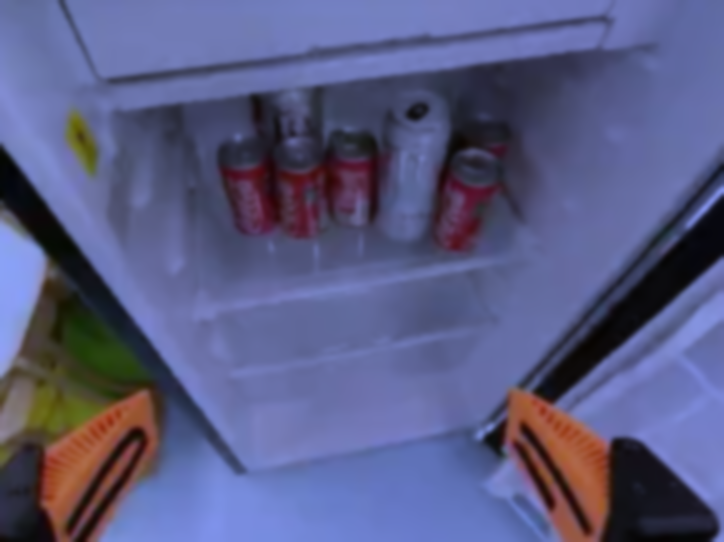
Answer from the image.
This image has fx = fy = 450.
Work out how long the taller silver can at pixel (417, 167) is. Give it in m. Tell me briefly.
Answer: Best guess, 0.158 m.
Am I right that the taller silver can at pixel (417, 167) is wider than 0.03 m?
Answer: Yes
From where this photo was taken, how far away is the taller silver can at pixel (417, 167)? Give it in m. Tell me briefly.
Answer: Depth: 0.440 m.
